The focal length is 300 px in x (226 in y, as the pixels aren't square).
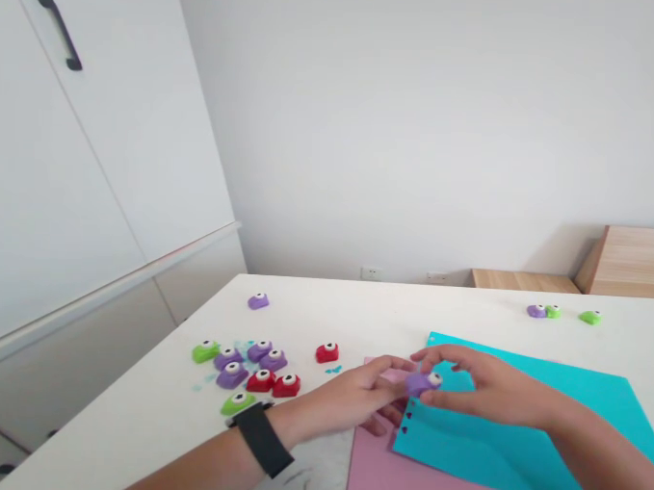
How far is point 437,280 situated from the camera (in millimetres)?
1214

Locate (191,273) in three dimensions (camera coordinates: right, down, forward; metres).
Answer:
(-0.385, 0.109, 1.042)

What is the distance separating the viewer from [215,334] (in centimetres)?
57.0

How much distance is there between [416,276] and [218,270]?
2.443 ft

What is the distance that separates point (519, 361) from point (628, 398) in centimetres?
14.9

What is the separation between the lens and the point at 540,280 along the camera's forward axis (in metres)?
1.05

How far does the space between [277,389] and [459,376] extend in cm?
24.1

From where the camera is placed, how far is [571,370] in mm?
384

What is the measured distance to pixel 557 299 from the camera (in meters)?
0.52

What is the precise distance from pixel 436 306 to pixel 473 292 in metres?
0.10

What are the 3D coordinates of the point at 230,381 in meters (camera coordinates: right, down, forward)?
(-0.118, 0.235, 0.447)

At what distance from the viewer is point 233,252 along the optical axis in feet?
3.94

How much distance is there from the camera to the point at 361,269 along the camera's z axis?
1.38 meters

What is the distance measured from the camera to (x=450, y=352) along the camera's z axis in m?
0.32

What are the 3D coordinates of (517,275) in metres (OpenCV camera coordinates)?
(0.778, 0.171, 1.100)

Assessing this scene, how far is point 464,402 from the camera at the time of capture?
0.27 m
